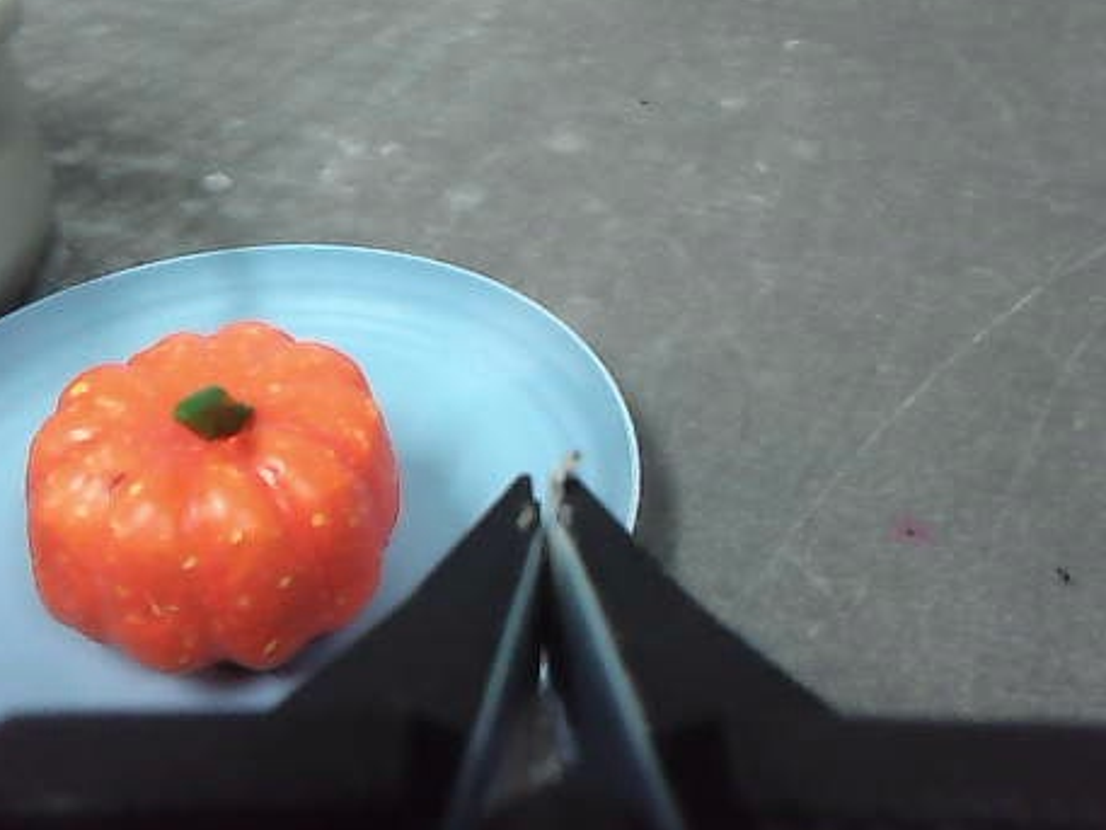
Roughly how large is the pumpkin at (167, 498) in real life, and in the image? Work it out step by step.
Physical span: about 7.6 cm
Opposite edges: (27, 503), (397, 491)
Span in pixels = sqrt((397 - 27)^2 + (503 - 491)^2) = 370 px
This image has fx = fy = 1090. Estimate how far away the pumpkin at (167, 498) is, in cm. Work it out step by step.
Distance from the camera = focal length * physical span / span in pixels = 1090 * 7.6 / 370 = 22.4 cm
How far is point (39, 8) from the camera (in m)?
0.602
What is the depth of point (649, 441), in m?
0.314
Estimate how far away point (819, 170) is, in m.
0.449
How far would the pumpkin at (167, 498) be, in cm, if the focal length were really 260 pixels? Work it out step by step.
Distance from the camera = focal length * physical span / span in pixels = 260 * 7.6 / 370 = 5.3 cm
